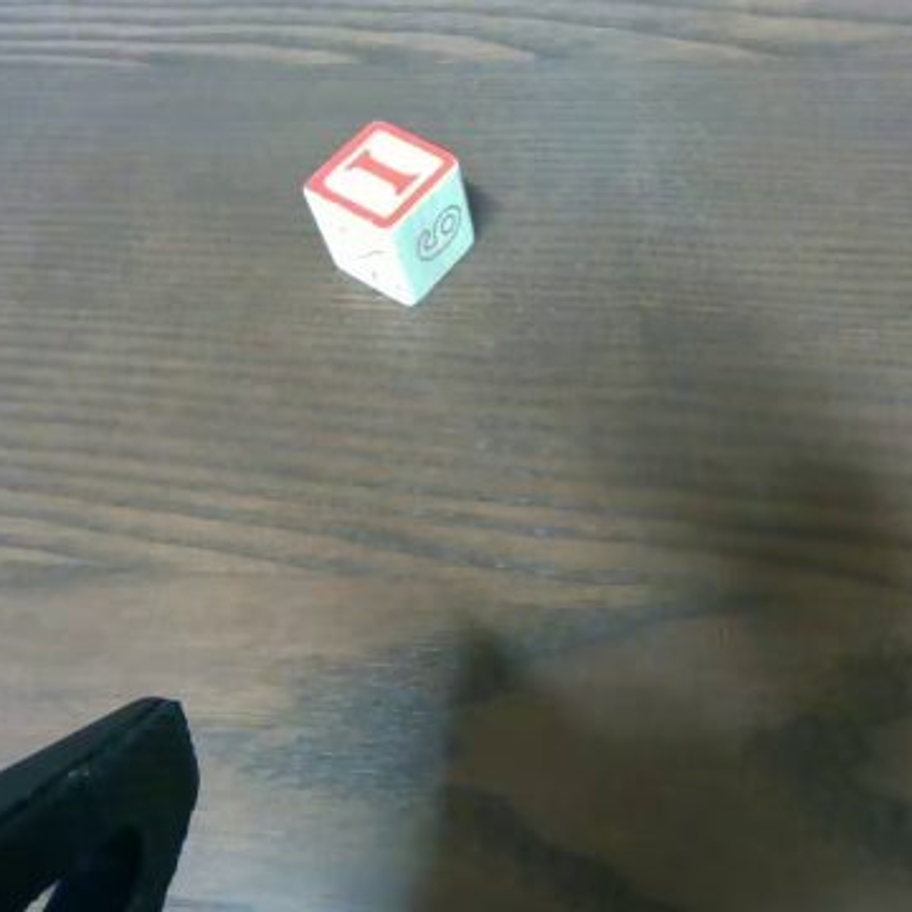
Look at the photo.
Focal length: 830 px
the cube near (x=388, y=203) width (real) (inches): 1.6
